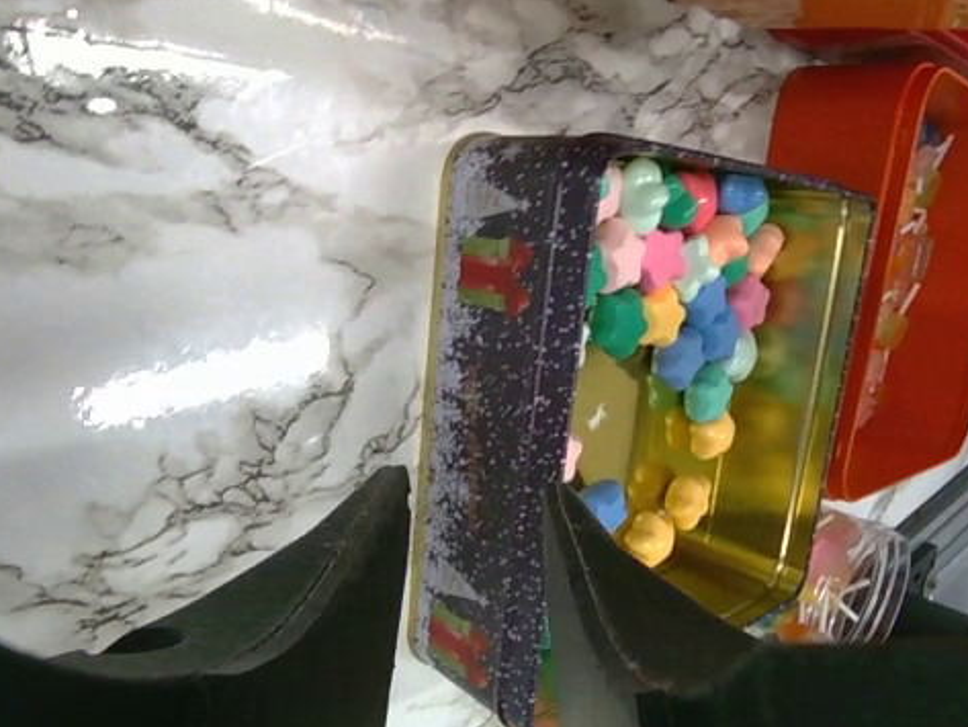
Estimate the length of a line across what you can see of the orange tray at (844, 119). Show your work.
Physical size ≈ 17.6 cm
Edge pixels: (833, 497), (920, 63)
Size in pixels = √((920 - 833)² + (497 - 63)²) = 443 px
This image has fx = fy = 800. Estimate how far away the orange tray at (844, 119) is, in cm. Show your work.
Depth = focal length × physical size / size in pixels = 800 × 17.6 / 443 = 31.8 cm
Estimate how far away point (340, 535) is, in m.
0.11
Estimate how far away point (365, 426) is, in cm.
22.6
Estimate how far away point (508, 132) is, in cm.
23.7
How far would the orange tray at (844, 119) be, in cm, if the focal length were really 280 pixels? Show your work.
Depth = focal length × physical size / size in pixels = 280 × 17.6 / 443 = 11.1 cm
